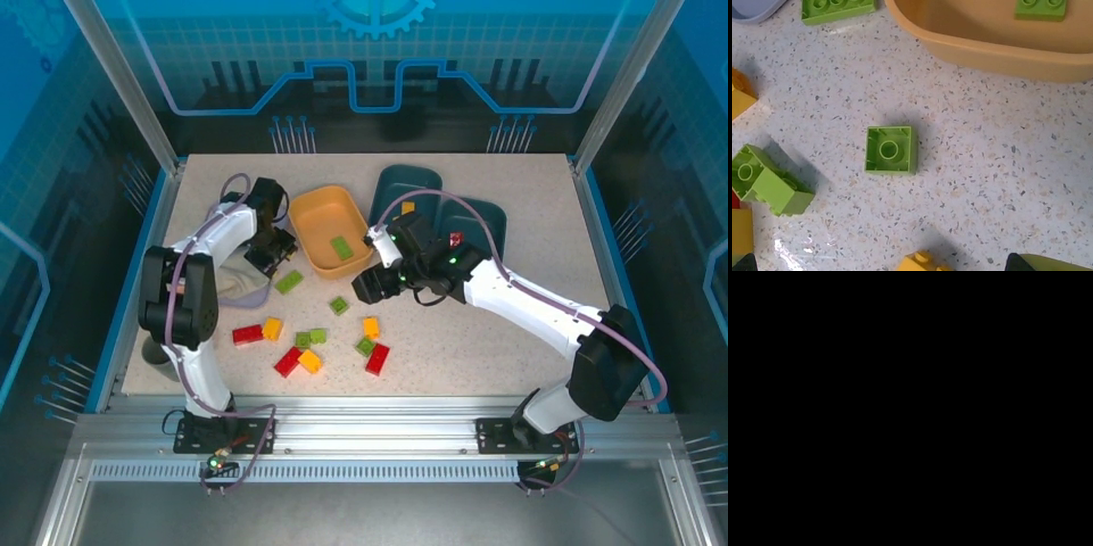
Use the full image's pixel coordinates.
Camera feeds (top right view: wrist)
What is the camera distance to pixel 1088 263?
0.235 metres

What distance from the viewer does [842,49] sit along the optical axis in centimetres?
30.4

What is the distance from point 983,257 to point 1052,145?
0.281 ft

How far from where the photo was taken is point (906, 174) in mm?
247

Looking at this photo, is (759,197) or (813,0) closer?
(759,197)

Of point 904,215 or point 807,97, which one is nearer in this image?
point 904,215

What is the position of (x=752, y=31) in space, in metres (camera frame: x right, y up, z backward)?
(-0.146, 0.095, -0.329)

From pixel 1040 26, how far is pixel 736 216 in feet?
0.851

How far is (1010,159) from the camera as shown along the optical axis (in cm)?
25.8

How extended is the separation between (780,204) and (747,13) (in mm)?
188

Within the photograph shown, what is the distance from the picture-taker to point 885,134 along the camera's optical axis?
26.3 centimetres

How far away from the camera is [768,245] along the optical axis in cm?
28.0

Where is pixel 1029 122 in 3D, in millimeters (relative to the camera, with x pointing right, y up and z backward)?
(78, 8, -260)

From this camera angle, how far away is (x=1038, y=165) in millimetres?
253

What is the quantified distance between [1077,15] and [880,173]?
171mm

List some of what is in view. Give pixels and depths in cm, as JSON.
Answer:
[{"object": "green square brick", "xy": [890, 149], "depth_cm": 25.8}]

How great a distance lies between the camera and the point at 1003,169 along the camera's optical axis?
25.7 centimetres

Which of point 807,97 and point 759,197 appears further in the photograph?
point 807,97
